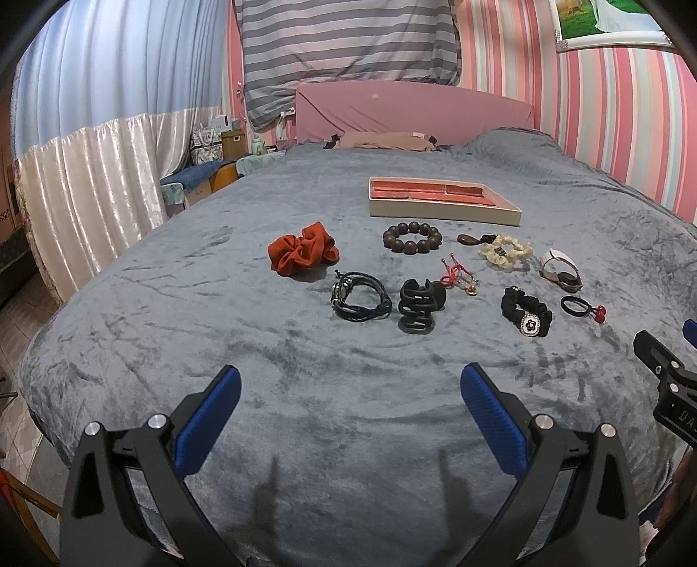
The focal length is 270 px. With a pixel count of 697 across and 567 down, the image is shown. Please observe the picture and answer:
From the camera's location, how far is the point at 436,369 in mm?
204

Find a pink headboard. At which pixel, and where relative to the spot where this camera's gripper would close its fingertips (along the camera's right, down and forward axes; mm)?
(413, 111), offset (487, -1372, 1568)

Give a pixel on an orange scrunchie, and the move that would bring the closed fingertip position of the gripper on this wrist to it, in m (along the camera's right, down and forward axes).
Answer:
(303, 253), offset (-0.055, -0.074, 0.190)

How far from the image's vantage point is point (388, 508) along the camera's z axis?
0.389 feet

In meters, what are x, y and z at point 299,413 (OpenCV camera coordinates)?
(-0.037, 0.093, 0.178)

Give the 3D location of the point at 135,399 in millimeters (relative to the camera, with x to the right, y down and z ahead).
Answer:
(-190, 100, 165)

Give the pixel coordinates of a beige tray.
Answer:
(444, 213)

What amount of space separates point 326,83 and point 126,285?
2088mm

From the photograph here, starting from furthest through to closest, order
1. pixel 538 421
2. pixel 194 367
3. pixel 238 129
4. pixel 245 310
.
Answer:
pixel 238 129, pixel 245 310, pixel 194 367, pixel 538 421

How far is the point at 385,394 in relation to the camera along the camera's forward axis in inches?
7.45

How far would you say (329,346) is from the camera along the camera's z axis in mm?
234

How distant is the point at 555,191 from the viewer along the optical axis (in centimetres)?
72.0

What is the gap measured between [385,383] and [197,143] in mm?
2256

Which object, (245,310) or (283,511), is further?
(245,310)

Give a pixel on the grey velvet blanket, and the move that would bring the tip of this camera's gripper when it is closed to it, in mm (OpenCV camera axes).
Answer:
(218,348), offset (-125, 25, 99)

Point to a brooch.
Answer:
(526, 312)

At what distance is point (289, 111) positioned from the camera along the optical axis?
182.0cm

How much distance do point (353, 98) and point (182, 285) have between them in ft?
6.63

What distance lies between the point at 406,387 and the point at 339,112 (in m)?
2.13

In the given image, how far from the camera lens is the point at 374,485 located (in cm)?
13.2

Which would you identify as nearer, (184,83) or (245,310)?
(245,310)

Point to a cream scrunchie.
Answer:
[506,251]

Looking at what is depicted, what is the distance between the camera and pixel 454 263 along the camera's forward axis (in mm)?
346
